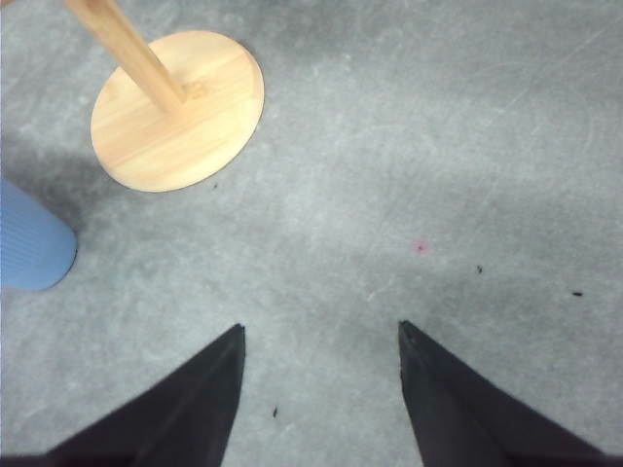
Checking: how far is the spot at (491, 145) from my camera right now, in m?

0.293 m.

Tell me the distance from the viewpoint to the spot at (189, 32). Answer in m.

0.379 m.

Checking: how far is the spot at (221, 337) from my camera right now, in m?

0.115 m.

